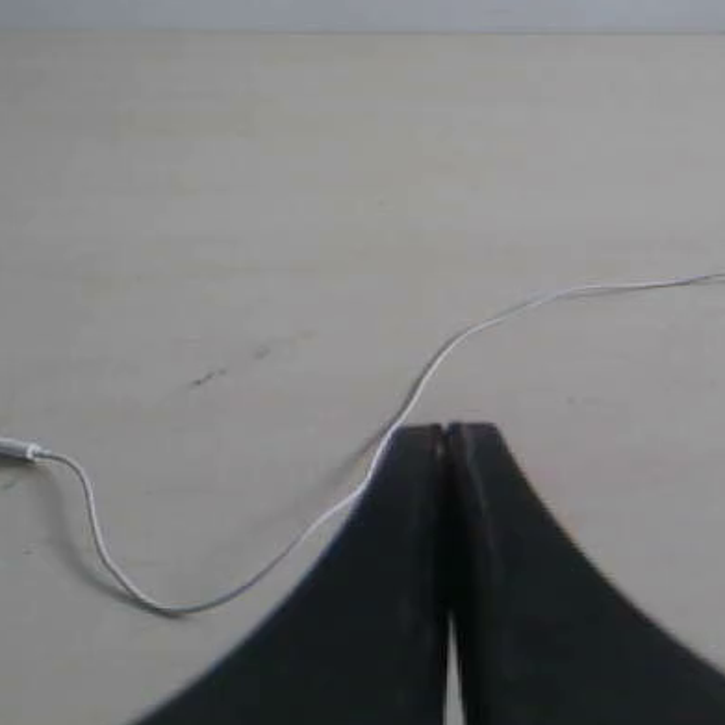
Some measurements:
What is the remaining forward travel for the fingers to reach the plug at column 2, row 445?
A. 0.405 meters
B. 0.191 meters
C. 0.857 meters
B.
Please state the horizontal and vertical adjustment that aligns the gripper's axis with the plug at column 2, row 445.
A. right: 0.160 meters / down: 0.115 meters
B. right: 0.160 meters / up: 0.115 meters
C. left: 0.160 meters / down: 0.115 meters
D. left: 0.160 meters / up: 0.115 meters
C.
